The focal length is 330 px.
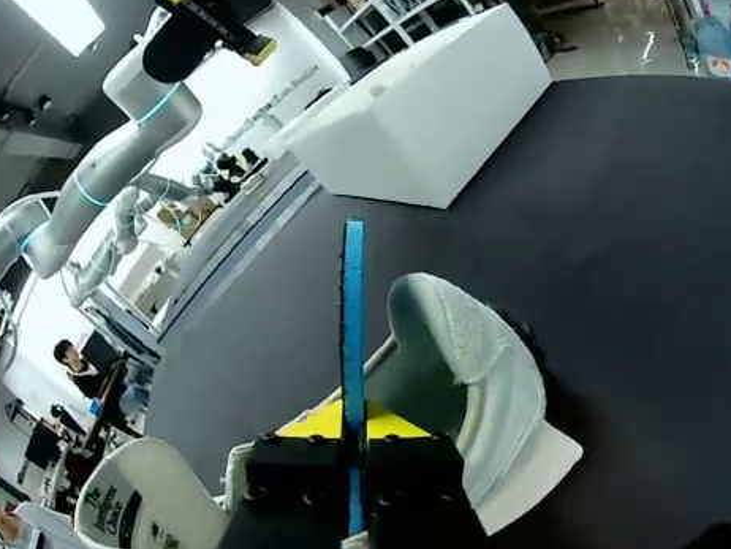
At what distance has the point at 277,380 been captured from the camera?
0.35 metres

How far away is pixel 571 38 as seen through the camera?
2.36 m

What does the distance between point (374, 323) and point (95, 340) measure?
2.23 meters

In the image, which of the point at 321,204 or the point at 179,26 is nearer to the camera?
the point at 179,26

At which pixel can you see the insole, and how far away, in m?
(352, 336), 0.101 m

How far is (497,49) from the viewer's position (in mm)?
324

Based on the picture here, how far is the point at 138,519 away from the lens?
8.0 cm

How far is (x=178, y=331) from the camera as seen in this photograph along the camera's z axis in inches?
39.57

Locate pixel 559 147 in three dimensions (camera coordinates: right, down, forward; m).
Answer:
(0.205, -0.134, 0.290)

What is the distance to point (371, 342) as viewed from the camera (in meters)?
0.29

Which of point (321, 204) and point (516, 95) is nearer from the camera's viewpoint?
point (516, 95)

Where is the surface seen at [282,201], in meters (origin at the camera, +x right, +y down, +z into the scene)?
(-0.276, -0.244, 1.068)

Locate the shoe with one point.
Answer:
(467, 383)

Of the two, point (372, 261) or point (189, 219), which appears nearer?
point (372, 261)

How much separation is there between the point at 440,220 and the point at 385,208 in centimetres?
12.9

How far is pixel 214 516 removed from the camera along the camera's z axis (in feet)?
0.37

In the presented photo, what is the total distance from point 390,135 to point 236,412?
1.183 feet

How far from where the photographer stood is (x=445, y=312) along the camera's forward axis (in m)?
0.11

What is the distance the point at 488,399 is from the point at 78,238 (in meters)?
0.70
